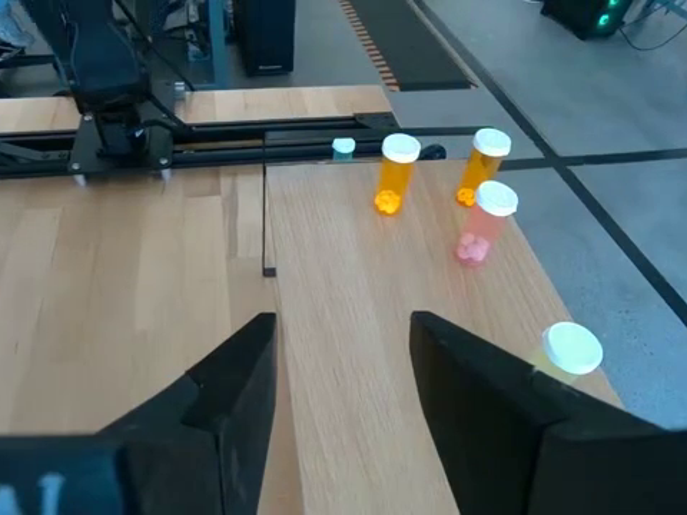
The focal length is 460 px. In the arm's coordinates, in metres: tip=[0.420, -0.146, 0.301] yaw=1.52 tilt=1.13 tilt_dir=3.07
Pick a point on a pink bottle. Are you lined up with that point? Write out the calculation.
Pink bottle: at (483, 225)
Going straight down, the gripper lands: below the image
Offset right in the image ≈ 0.113 m
Offset up in the image ≈ 0.164 m
Image right, in the arm's axes = (cos(yaw), sin(yaw)) = (cos(1.52), sin(1.52)) = (0.051, 0.999)
Image up, in the arm's axes = (-sin(yaw), cos(yaw)) = (-0.999, 0.051)
Move = offset right * image right + offset up * image up = 0.113 * (0.051, 0.999) + 0.164 * (-0.999, 0.051) = (-0.158, 0.121) m
Target = tip + move = (0.420, -0.146) + (-0.158, 0.121) = (0.262, -0.025) m
Length of the move = sqrt((-0.158)^2 + 0.121^2) = 0.199 m
Lined up (within 0.02 m)? 0.199 >= 0.02, so no
